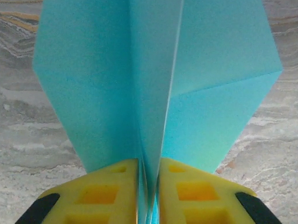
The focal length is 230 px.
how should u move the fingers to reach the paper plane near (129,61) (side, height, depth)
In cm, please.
0.7 cm left, then 4.3 cm up, then 1.2 cm forward
